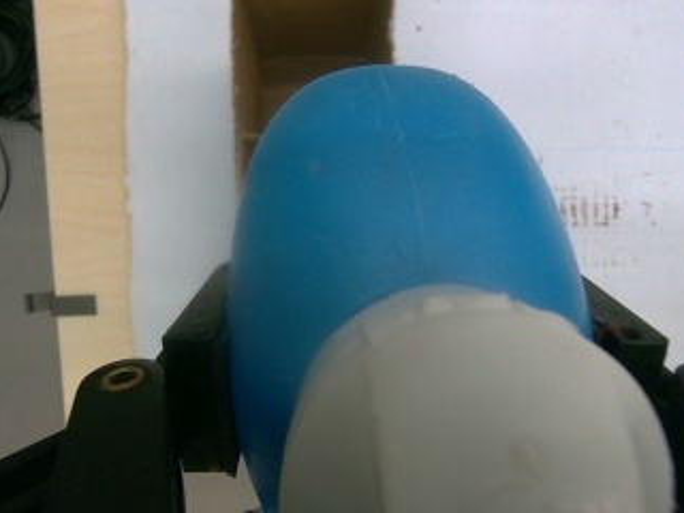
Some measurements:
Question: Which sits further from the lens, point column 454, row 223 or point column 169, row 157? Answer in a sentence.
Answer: Point column 169, row 157 is further away.

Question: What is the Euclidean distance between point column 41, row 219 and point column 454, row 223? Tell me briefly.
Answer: About 1308 millimetres apart.

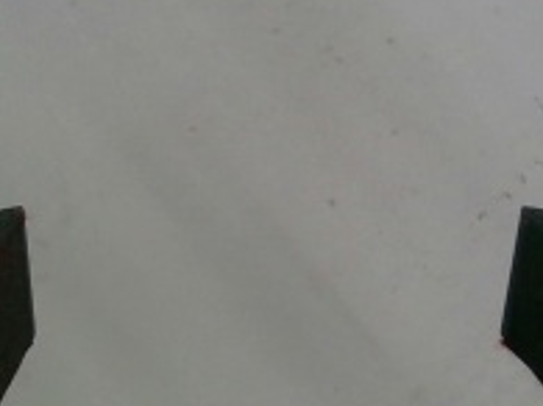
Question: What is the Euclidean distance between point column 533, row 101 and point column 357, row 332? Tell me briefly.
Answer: About 107 millimetres apart.

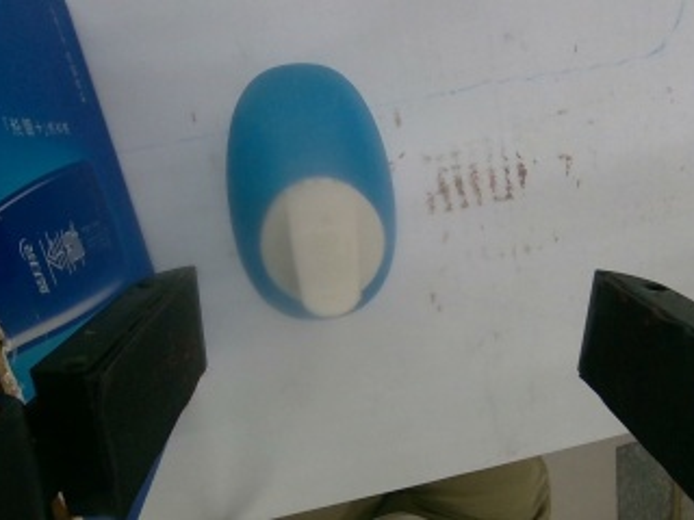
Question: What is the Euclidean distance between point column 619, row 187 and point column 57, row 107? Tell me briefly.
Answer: About 349 millimetres apart.

